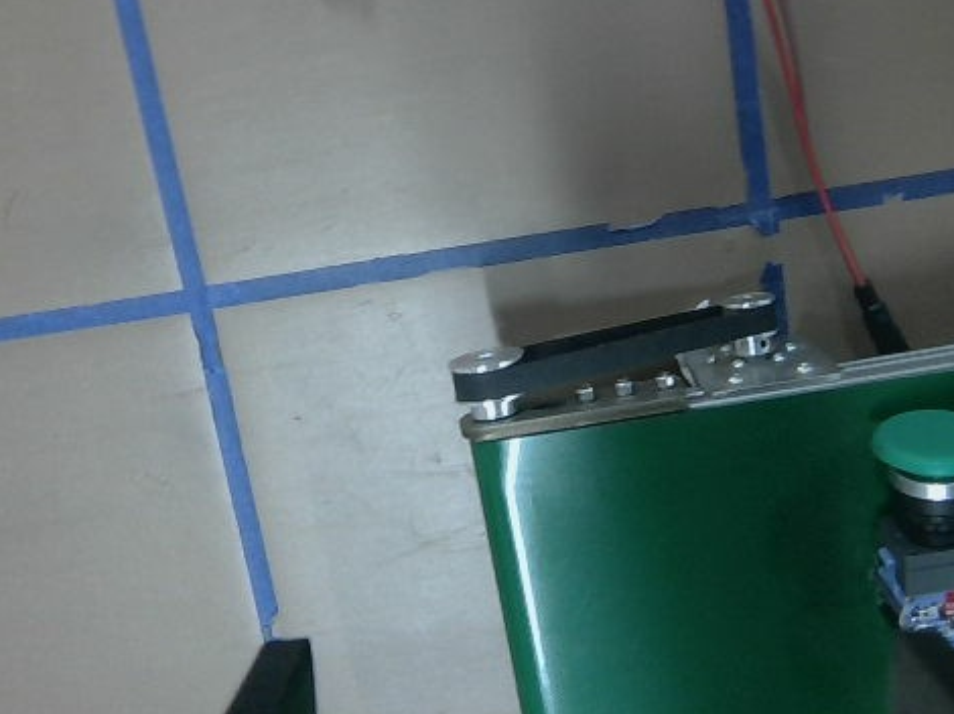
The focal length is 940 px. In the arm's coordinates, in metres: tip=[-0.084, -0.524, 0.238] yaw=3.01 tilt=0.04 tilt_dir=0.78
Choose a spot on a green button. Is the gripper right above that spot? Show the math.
Green button: pixel (932, 445)
Going straight down, the gripper lands at: (573, 409)
Offset right in the picture ~ 0.117 m
Offset up in the picture ~ -0.010 m
Picture right, in the arm's axes = (cos(yaw), sin(yaw)) = (cos(3.01), sin(3.01)) = (-0.991, 0.131)
Picture up, in the arm's axes = (-sin(yaw), cos(yaw)) = (-0.131, -0.991)
Move = offset right * picture right + offset up * picture up = 0.117 * (-0.991, 0.131) + (-0.010) * (-0.131, -0.991) = (-0.115, 0.025) m
New position = tip + move = (-0.084, -0.524) + (-0.115, 0.025) = (-0.199, -0.499) m
Length of the move = sqrt((-0.115)**2 + 0.025**2) = 0.118 m
Lined up (within 0.02 m)? 0.118 >= 0.02, so no
